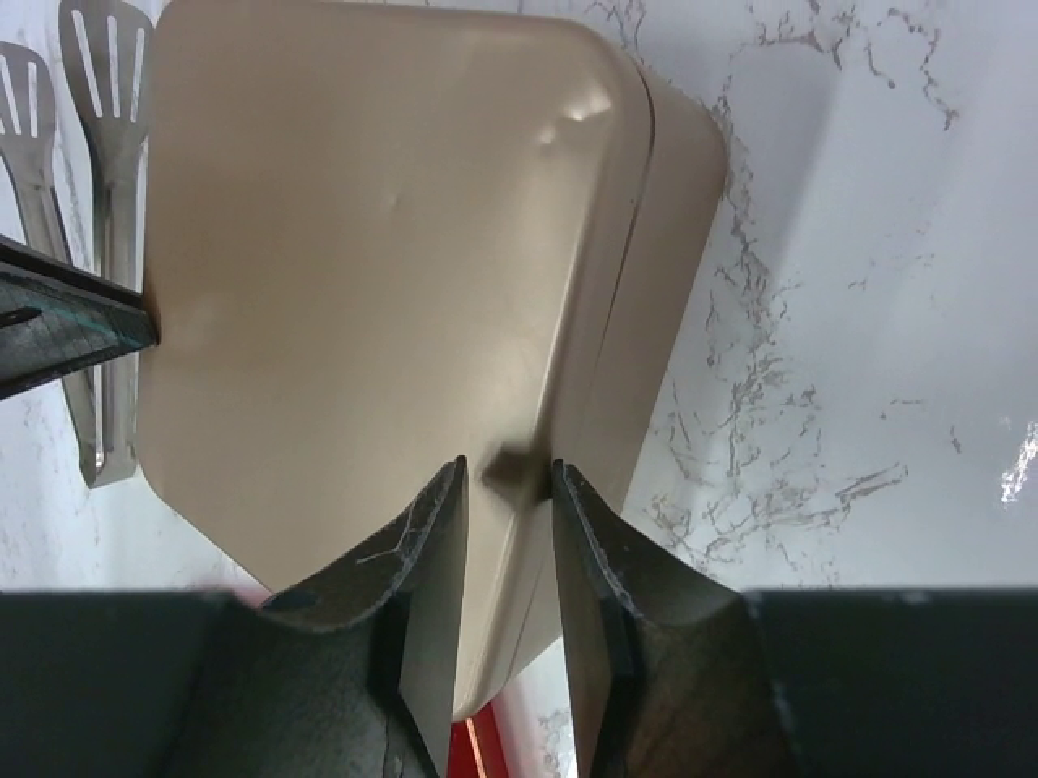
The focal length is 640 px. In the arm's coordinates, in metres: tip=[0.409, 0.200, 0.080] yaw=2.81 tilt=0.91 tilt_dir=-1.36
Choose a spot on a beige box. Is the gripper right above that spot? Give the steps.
Beige box: pixel (430, 219)
Going straight down, the gripper lands at: (508, 479)
Offset right in the picture: about -0.019 m
Offset up in the picture: about 0.061 m
Picture right, in the arm's axes = (cos(yaw), sin(yaw)) = (cos(2.81), sin(2.81)) = (-0.946, 0.326)
Picture up, in the arm's axes = (-sin(yaw), cos(yaw)) = (-0.326, -0.946)
Move = offset right * picture right + offset up * picture up = -0.019 * (-0.946, 0.326) + 0.061 * (-0.326, -0.946) = (-0.002, -0.064) m
New position = tip + move = (0.409, 0.200) + (-0.002, -0.064) = (0.407, 0.136) m
Distance to move = sqrt((-0.002)^2 + (-0.064)^2) = 0.064 m
Lined up (within 0.02 m)? 0.064 >= 0.02, so no
